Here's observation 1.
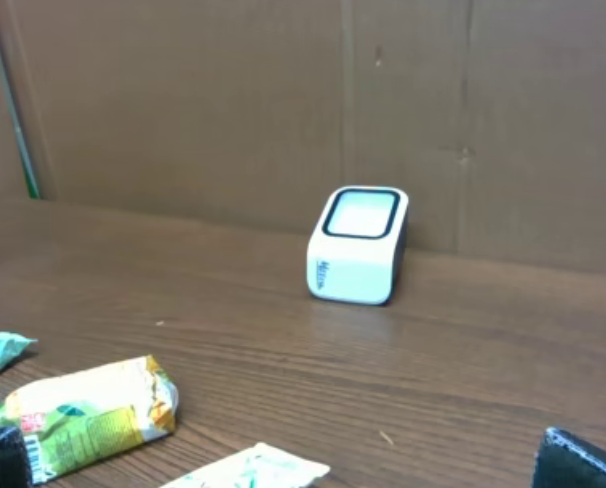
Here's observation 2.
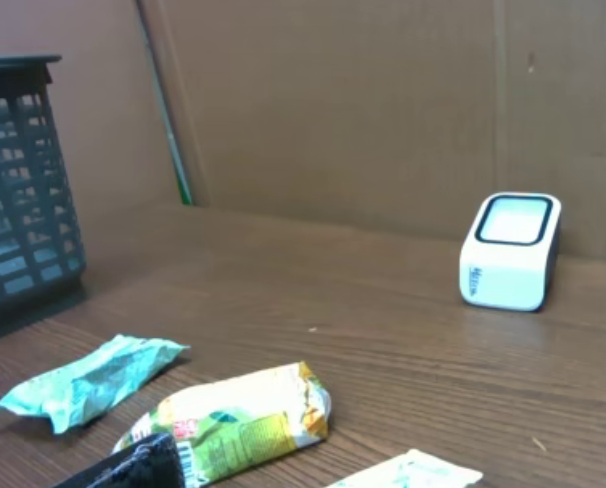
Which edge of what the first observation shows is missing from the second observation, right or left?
right
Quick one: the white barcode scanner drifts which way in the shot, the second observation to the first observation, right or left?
left
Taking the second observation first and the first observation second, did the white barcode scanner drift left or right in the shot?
left
